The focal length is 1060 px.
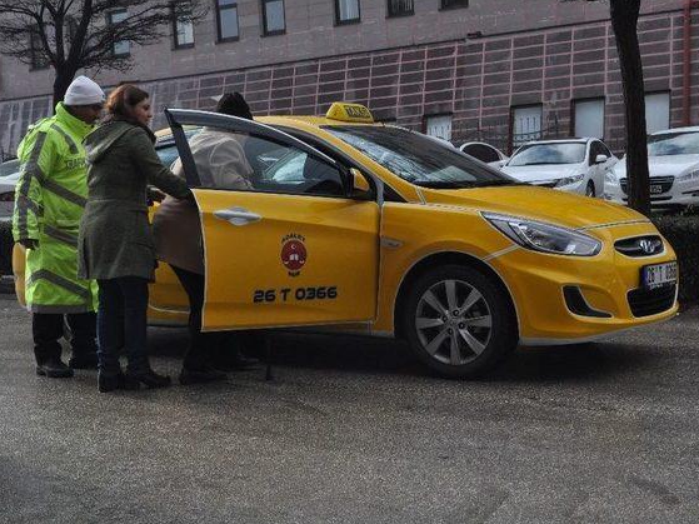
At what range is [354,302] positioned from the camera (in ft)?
20.3

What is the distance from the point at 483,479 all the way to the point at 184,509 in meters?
1.20

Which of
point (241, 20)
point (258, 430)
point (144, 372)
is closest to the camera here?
point (258, 430)

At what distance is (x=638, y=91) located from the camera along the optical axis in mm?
10495

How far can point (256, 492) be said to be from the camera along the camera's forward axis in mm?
4246

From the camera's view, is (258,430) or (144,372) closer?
(258,430)

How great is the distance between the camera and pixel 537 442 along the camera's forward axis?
482 centimetres

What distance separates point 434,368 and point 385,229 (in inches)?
33.5

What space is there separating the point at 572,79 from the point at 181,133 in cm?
2360

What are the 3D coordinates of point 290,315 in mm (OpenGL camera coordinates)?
(-343, -314, -6179)

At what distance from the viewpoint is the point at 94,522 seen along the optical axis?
3.94 meters

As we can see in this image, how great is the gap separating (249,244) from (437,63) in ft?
83.4

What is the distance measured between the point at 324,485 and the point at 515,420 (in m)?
1.29

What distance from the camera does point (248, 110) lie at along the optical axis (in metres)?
6.51

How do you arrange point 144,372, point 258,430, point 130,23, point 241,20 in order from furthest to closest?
point 241,20 → point 130,23 → point 144,372 → point 258,430

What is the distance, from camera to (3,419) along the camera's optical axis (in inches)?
219

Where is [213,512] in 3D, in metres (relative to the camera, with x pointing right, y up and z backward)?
(-0.52, -0.95, -4.02)

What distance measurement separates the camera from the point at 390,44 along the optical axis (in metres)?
31.7

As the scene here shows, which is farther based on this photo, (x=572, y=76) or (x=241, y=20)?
(x=241, y=20)

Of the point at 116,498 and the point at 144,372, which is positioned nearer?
the point at 116,498

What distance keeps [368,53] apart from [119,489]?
2876 cm

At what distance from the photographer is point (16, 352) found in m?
7.60

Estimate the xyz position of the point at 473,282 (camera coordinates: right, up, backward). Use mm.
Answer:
(694, -112, -5929)
